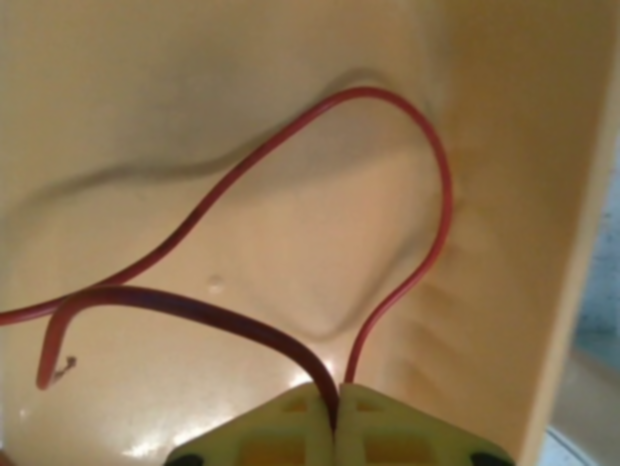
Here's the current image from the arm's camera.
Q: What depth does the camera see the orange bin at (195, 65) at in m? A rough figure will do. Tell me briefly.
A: Somewhere near 0.13 metres.
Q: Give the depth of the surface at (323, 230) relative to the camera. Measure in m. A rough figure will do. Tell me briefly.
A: Estimated at 0.15 metres.
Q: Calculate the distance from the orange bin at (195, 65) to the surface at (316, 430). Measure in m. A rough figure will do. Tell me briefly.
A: Roughly 0.11 metres in a straight line.
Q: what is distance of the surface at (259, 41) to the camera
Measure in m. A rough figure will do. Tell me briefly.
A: 0.13 metres.
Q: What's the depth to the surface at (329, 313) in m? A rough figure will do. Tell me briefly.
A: Its depth is about 0.15 metres.
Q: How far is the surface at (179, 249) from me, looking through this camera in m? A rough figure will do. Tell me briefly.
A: Approximately 0.14 metres.
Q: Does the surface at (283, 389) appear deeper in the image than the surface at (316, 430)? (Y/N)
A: Y
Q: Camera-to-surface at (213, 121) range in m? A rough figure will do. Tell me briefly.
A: 0.13 metres from the camera.
